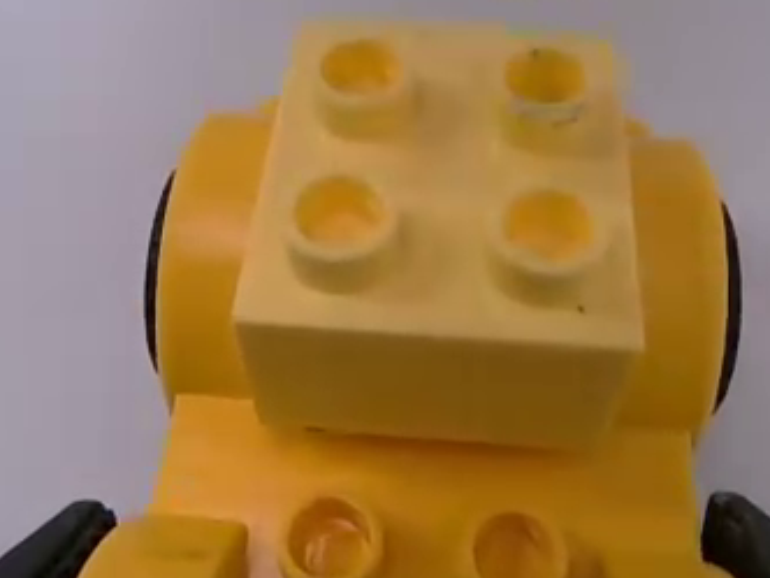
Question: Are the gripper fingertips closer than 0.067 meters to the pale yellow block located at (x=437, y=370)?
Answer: yes

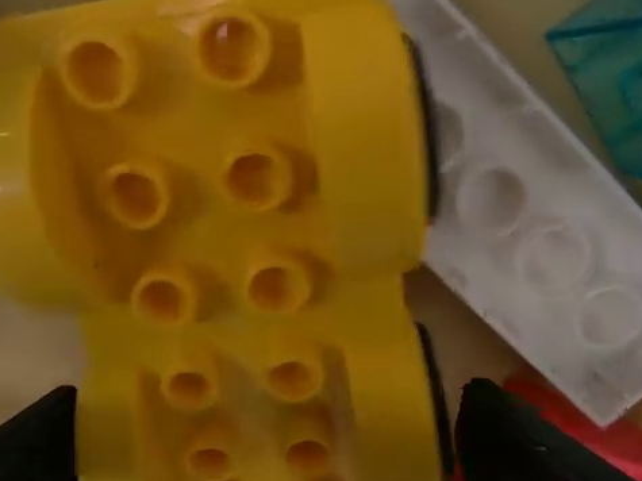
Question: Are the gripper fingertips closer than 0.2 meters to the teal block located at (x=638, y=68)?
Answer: yes

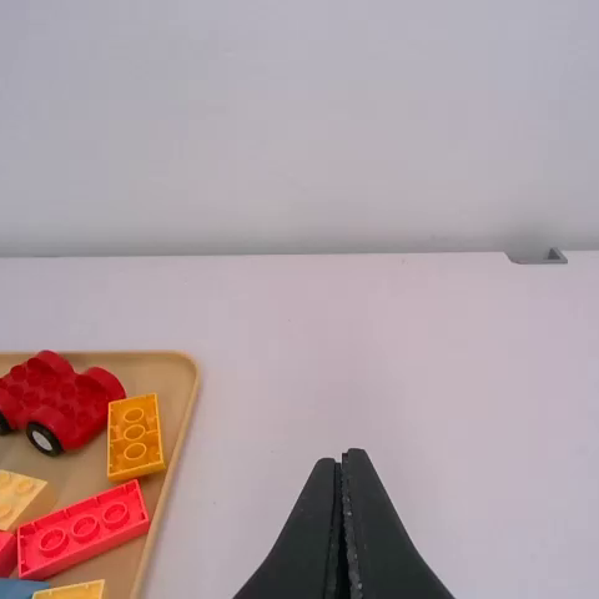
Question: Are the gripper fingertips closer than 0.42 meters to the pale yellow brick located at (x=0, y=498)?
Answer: yes

